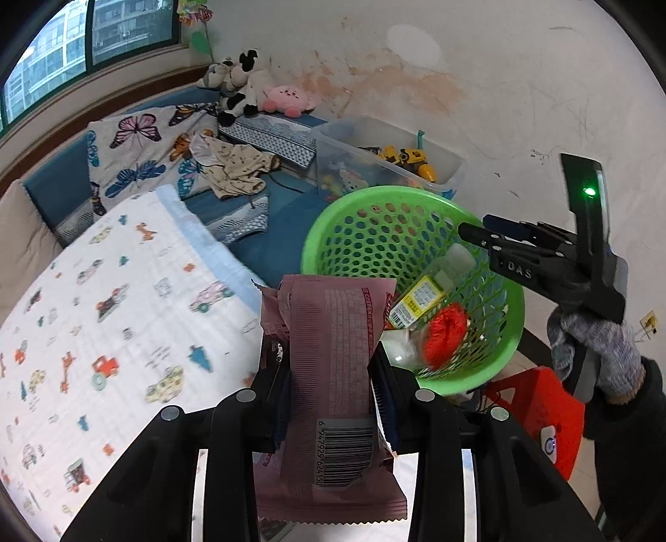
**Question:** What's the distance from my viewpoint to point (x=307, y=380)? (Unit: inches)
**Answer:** Roughly 3.7 in from the viewpoint.

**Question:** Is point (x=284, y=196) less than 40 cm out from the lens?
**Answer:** no

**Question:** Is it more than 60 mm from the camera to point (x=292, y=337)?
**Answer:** yes

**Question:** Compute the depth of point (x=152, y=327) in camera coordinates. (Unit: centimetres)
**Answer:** 21.5 cm.

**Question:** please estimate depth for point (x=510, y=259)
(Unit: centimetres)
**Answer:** Depth: 15.3 cm.

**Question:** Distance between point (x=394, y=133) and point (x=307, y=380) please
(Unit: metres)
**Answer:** Somewhere around 0.926 m.

